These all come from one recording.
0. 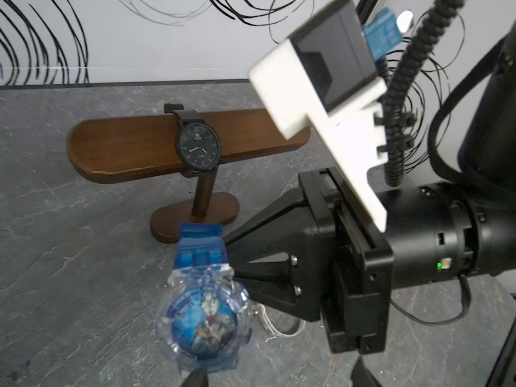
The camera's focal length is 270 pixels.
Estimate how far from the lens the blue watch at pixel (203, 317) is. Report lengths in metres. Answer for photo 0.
The blue watch at pixel (203, 317) appears at a camera distance of 0.101 m.

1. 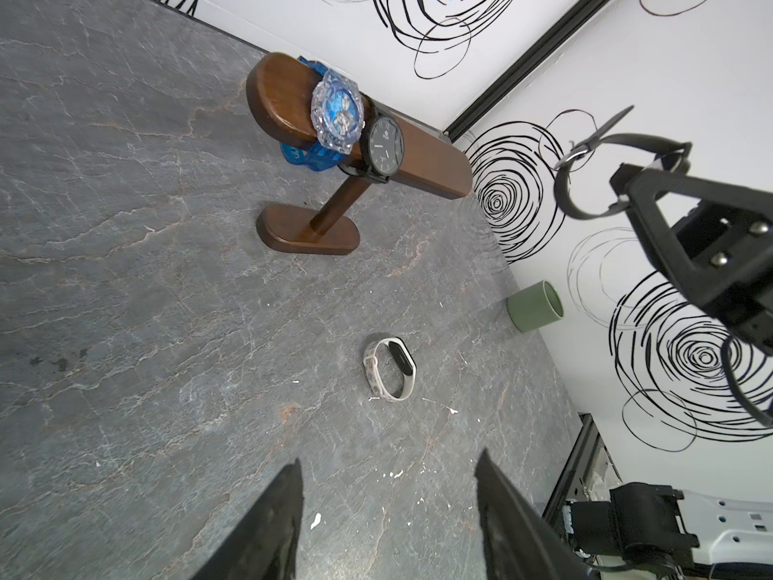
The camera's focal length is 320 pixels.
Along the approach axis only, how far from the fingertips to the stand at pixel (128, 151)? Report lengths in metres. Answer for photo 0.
Depth-wise, along the approach, the stand at pixel (128, 151) lies in front of the fingers by 0.156 m.

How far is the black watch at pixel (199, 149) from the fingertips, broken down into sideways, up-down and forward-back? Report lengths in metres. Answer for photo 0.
Measured from the fingertips in the gripper frame, the black watch at pixel (199, 149) lies 0.071 m to the left, 0.037 m up and 0.184 m forward.

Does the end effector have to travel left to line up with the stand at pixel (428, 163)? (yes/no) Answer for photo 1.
no

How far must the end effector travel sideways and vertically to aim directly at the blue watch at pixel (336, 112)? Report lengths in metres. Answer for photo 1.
The sideways and vertical offset from the gripper's axis to the blue watch at pixel (336, 112) is 0.033 m to the left and 0.091 m up.

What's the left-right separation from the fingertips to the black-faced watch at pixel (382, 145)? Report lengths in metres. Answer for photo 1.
The horizontal offset in the image from the tool tip to the black-faced watch at pixel (382, 145) is 0.004 m to the left.

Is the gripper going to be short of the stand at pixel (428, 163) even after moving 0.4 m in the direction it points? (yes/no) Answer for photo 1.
no

